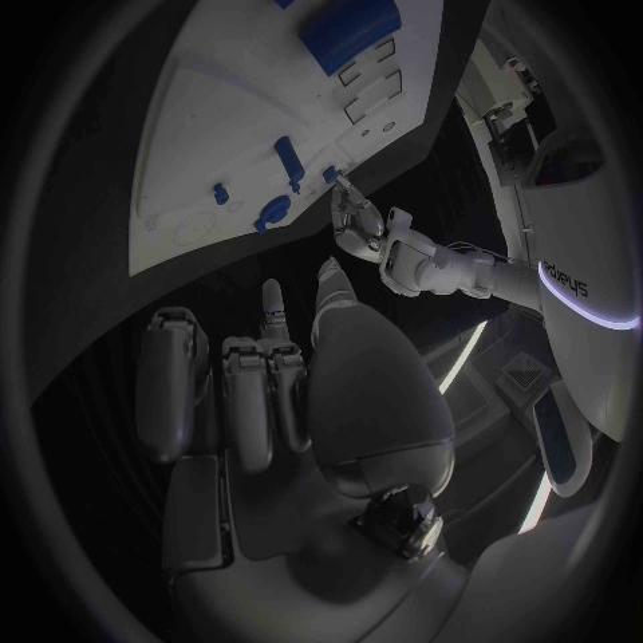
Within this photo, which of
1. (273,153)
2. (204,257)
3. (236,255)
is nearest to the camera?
(273,153)

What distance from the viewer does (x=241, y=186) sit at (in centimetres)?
17.8

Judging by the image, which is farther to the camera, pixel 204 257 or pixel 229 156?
pixel 204 257

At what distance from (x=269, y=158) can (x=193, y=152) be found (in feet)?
0.29

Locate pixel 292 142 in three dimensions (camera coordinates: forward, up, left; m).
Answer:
(0.157, 0.153, 0.026)

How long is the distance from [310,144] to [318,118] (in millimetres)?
38

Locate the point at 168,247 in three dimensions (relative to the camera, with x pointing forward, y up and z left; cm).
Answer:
(18.2, 7.8, 19.7)

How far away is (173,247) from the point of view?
192 millimetres

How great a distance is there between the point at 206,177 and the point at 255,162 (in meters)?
0.05

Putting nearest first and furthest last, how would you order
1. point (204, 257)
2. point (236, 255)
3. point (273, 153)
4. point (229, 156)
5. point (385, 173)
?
1. point (229, 156)
2. point (273, 153)
3. point (204, 257)
4. point (236, 255)
5. point (385, 173)

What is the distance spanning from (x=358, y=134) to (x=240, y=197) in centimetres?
19.1

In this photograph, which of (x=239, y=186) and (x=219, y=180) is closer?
(x=219, y=180)

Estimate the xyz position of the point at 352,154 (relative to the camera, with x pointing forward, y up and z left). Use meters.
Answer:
(0.272, 0.243, -0.066)

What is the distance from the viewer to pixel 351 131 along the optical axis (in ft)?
0.67

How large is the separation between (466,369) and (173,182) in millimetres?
3271

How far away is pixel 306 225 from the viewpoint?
1.982ft

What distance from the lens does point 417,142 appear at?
36.1 cm

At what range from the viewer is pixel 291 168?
14.9 cm

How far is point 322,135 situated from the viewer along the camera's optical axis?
0.613 feet

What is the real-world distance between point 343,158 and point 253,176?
18.3cm

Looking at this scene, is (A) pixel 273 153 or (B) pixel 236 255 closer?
(A) pixel 273 153

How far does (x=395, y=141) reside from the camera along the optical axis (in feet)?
1.01

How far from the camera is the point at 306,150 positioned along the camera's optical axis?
20.0 cm
